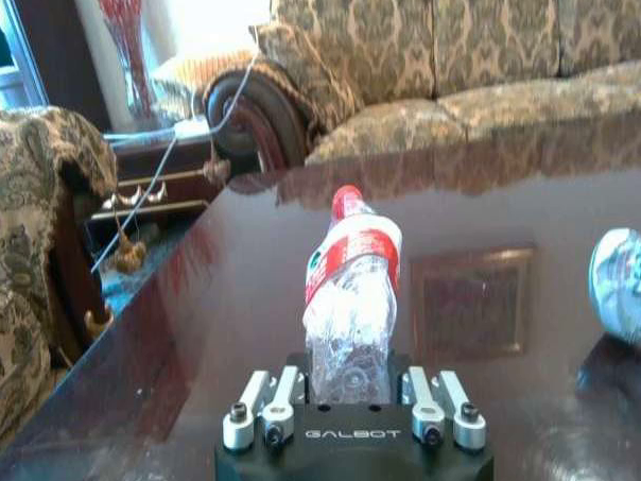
Of the two, the point at [174, 142] and the point at [98, 431], which one is farther back? Answer in a sentence.
I think the point at [174, 142].
Estimate the distance from the camera to the point at [11, 292]. Tell me briefly.
Looks like 62.8 cm.
The point at [468, 120] to the point at [11, 292], how far? Tell me briefly.
Straight line: 120.5 cm.
Please give distance of the point at [434, 74] from the point at [98, 431]. Tell me briefly.
Somewhere around 158.4 cm.
What's the camera's distance to the point at [456, 243]? Tell me briefly.
Approximately 36.0 cm.
Need depth of the point at [434, 74] from the camera. Answer in a sentence.
The depth is 151.7 cm.
Seen from the camera, which is farther off, the point at [633, 301] or the point at [468, 120]? Answer in a sentence.
The more distant is the point at [468, 120].
Estimate the real-world distance between the point at [633, 301] and the point at [174, 142]. Answer in a sentence.
They're about 130.0 cm apart.
